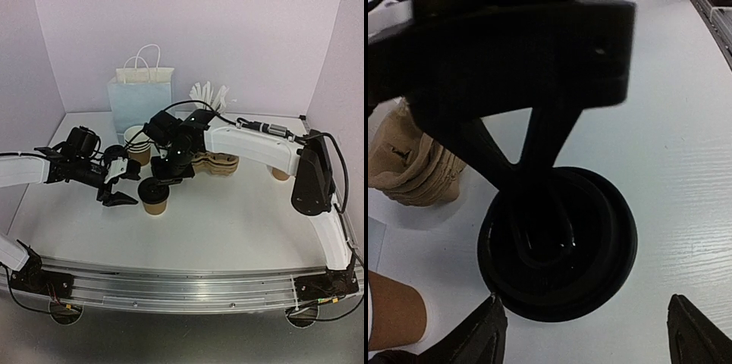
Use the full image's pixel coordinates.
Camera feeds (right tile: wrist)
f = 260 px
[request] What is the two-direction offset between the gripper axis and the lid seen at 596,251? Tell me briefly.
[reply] Approximately 4 millimetres right and 9 millimetres up.
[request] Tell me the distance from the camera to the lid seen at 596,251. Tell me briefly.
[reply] Its depth is about 113 millimetres.
